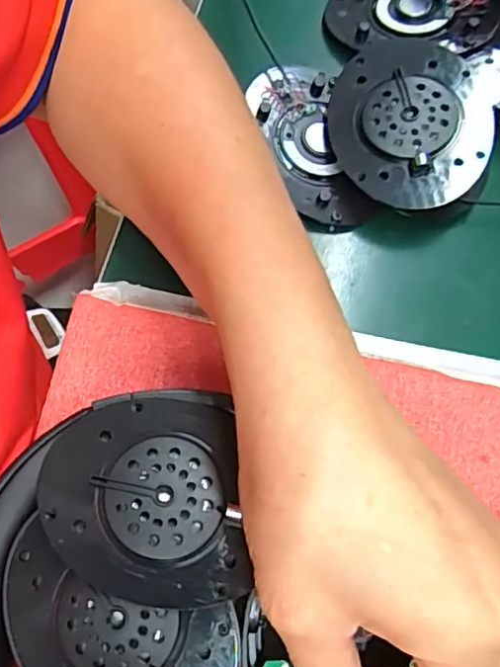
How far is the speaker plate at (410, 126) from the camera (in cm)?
26.5
